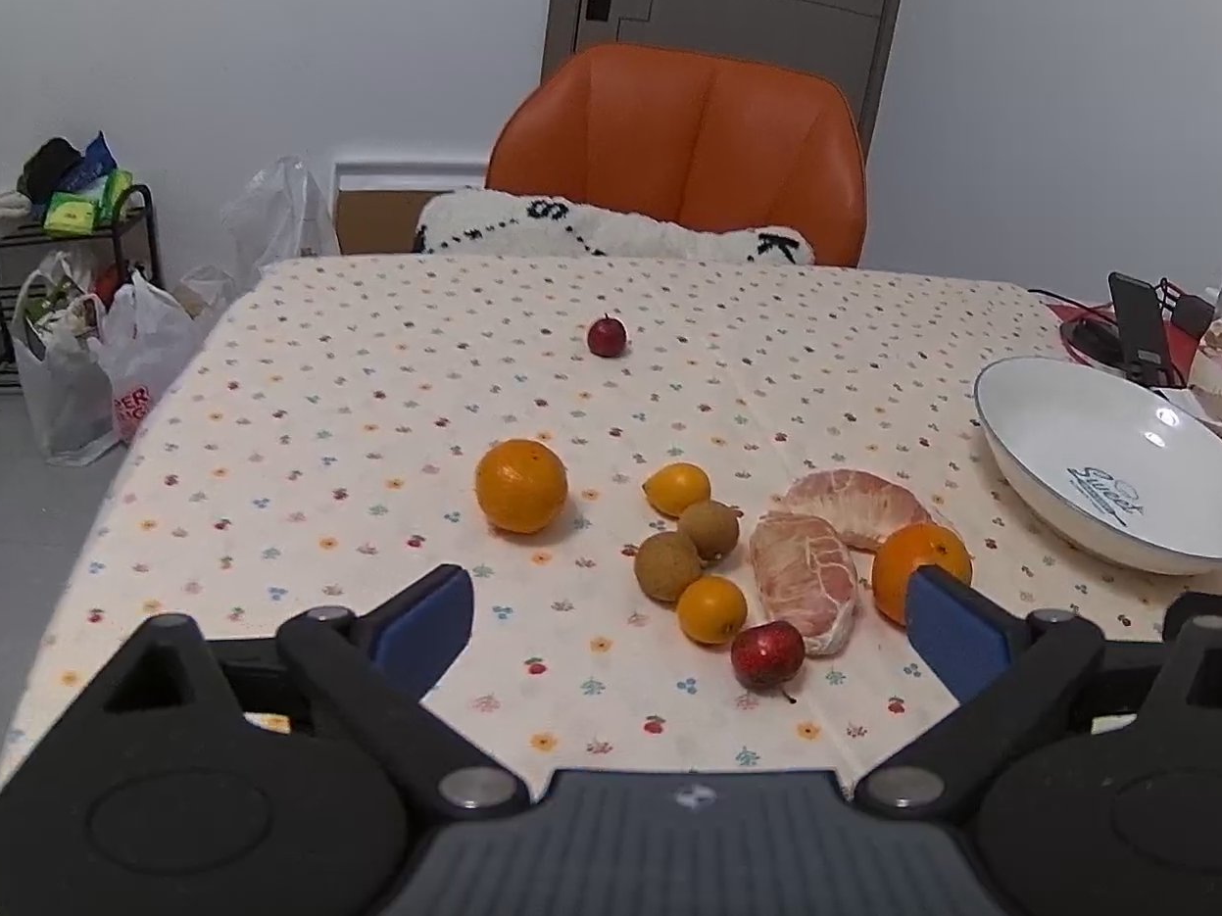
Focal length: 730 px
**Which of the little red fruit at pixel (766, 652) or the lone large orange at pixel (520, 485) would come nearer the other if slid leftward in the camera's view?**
the little red fruit

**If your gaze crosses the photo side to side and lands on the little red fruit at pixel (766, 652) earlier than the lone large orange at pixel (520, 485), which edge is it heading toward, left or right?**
left

